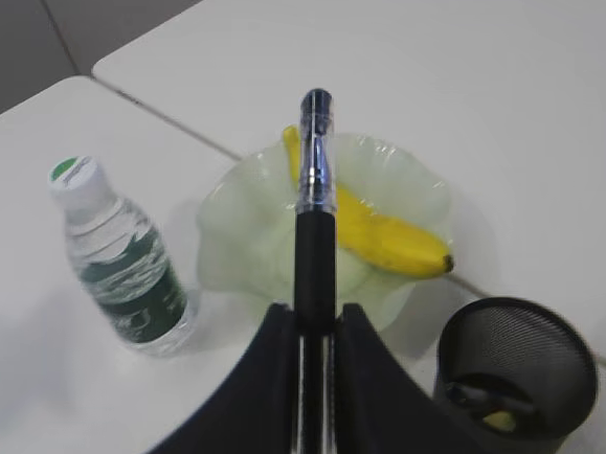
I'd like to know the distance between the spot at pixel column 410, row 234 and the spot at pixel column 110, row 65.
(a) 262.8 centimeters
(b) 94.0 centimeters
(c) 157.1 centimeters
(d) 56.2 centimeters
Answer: d
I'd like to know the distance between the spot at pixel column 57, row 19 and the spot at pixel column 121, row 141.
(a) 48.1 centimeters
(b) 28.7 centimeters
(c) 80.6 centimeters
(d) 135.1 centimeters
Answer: c
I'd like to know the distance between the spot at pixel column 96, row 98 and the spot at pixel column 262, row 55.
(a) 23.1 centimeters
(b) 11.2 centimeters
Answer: a
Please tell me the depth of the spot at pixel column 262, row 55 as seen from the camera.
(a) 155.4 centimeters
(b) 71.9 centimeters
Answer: b
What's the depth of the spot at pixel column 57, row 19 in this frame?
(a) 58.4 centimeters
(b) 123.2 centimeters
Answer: b
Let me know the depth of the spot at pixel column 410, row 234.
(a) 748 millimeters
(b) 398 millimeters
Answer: b
